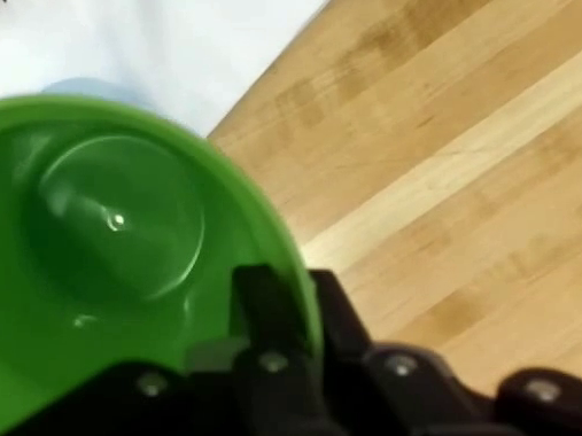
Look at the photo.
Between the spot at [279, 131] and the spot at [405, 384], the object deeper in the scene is the spot at [279, 131].
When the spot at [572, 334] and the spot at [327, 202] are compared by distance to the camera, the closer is the spot at [327, 202].
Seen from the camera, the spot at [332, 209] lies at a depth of 46.2 cm.
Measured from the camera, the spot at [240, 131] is 43.3 cm away.
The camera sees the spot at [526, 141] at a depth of 48.6 cm.
